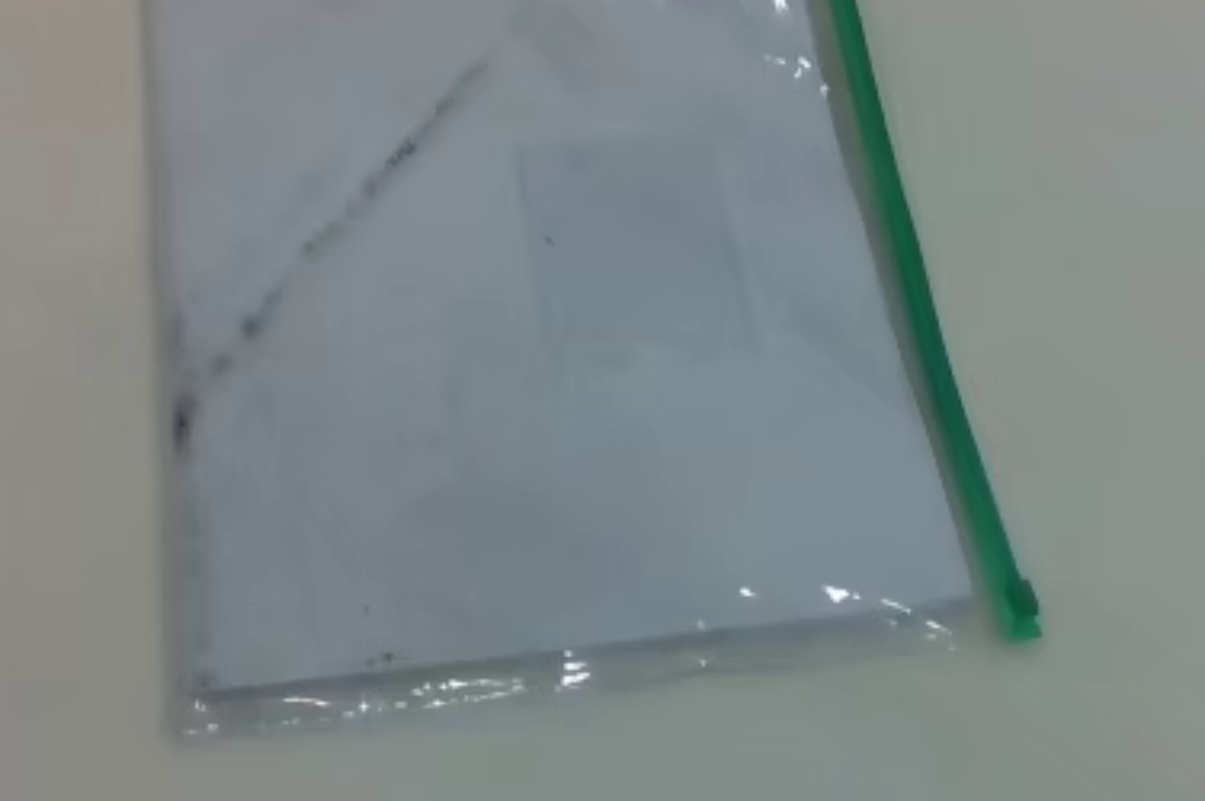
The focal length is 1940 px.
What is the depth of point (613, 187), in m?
0.625
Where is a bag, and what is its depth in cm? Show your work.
Location: (543, 344)
Endpoints: (160, 338), (867, 237)
Size in the image = sqrt((867 - 160)^2 + (338 - 237)^2) = 714 px
Real size ≈ 21.9 cm
Depth = focal length * real size / size in the image = 1940 * 21.9 / 714 = 59.5 cm
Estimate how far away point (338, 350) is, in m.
0.581
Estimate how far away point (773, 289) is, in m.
0.609
